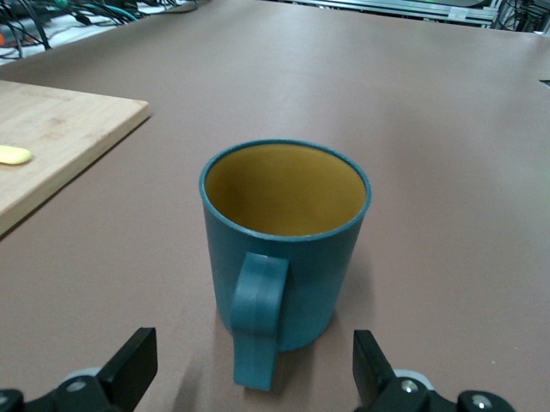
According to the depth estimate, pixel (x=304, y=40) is 77cm from the camera.
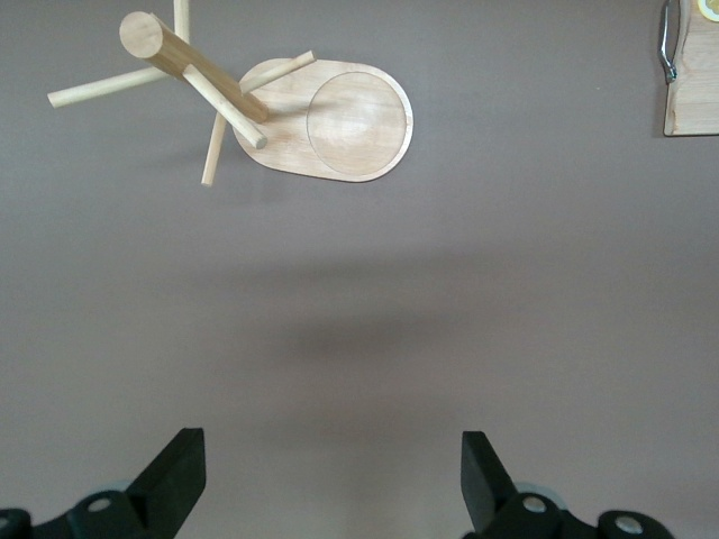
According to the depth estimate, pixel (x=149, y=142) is 52cm from the camera.
